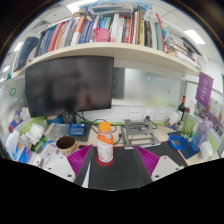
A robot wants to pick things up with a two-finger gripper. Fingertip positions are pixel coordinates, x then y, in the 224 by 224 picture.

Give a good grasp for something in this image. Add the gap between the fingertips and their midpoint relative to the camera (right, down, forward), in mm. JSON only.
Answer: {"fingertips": [[95, 128], [114, 135]], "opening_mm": 76, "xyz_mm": [-27, 69, 289]}

